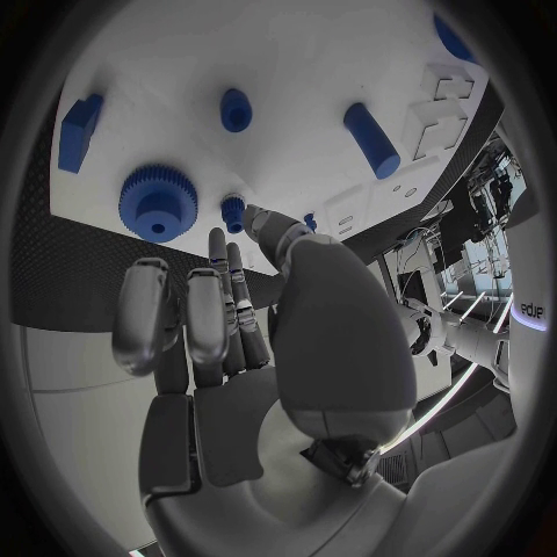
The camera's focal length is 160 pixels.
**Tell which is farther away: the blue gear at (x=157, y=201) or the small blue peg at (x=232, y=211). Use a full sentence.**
When the blue gear at (x=157, y=201) and the small blue peg at (x=232, y=211) are compared by camera distance, the farther is the small blue peg.

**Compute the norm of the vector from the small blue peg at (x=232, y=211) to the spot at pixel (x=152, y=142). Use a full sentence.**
Measured point to point, the small blue peg at (x=232, y=211) and the spot at pixel (x=152, y=142) are 3.0 in apart.

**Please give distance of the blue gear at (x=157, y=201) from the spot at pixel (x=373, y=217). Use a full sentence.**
The straight-line distance between the blue gear at (x=157, y=201) and the spot at pixel (x=373, y=217) is 12.6 in.

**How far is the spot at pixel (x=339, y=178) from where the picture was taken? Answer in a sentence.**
The distance between the camera and the spot at pixel (x=339, y=178) comes out to 5.7 in.

